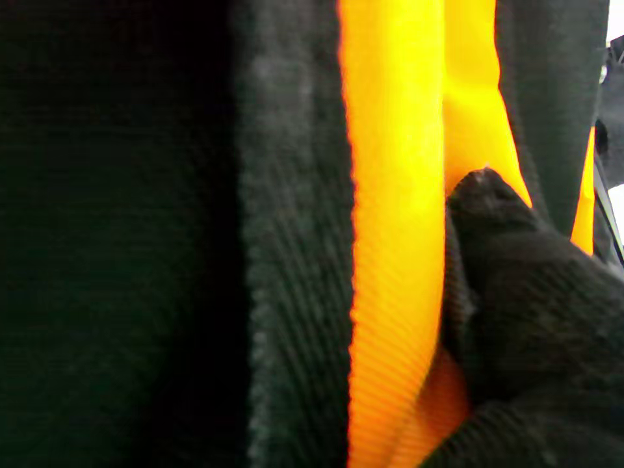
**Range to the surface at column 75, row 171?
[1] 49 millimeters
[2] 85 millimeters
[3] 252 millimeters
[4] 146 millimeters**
[1]

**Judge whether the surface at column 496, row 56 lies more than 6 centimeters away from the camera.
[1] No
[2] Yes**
[2]

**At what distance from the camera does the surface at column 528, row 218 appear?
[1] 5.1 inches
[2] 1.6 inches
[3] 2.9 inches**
[3]

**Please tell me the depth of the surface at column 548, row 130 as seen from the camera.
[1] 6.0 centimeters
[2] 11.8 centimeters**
[2]

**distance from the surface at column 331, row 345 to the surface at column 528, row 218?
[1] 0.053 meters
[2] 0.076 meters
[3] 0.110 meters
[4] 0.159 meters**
[1]

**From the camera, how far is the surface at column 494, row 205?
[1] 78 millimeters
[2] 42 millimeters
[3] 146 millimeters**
[1]

